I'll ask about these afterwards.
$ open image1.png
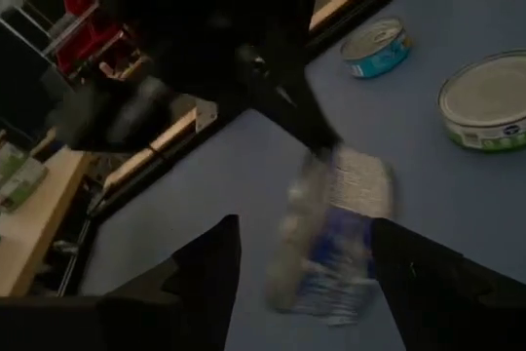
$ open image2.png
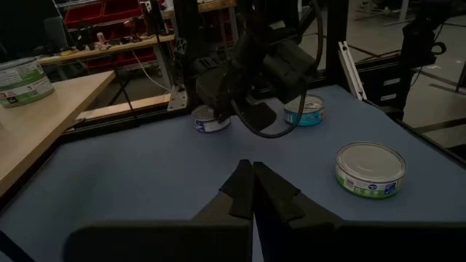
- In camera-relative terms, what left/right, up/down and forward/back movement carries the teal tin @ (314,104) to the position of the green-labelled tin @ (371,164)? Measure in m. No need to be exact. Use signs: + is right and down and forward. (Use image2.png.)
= [0.02, 0.10, -0.17]
